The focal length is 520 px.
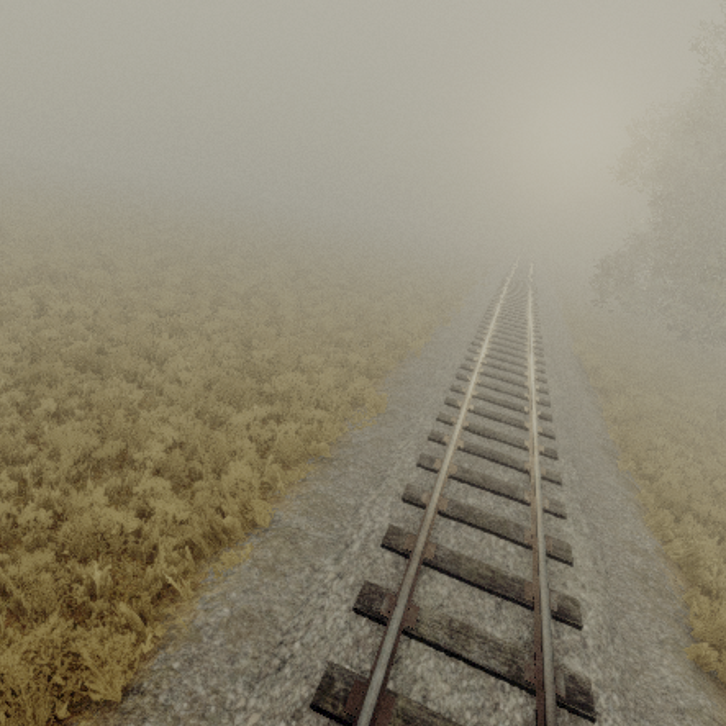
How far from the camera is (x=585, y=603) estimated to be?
719 cm

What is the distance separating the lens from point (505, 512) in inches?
346

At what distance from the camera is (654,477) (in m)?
12.4

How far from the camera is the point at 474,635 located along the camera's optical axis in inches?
242

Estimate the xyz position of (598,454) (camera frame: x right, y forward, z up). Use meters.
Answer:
(5.23, 12.37, -1.97)

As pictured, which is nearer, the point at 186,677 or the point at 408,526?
the point at 186,677

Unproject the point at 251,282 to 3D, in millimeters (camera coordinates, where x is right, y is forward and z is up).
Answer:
(-4731, 21527, 3437)

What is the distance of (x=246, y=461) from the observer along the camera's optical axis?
8.89 meters

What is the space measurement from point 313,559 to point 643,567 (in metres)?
5.14

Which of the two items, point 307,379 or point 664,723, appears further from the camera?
point 307,379

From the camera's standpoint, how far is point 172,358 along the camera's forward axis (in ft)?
40.4

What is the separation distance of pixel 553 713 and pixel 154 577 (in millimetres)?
4396

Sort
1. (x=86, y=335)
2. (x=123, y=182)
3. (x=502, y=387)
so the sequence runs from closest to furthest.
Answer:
(x=86, y=335) < (x=502, y=387) < (x=123, y=182)

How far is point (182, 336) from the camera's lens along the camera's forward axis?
13658 mm

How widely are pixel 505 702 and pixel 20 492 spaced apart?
6.65 meters

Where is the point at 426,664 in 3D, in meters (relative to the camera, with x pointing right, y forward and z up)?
(0.62, 5.71, -2.99)

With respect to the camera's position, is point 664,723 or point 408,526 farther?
point 408,526

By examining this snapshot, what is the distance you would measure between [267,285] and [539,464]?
48.2 ft

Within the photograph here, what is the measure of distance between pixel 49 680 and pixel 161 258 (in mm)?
20378

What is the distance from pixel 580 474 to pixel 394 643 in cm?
676

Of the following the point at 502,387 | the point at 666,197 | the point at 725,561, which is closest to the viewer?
the point at 725,561
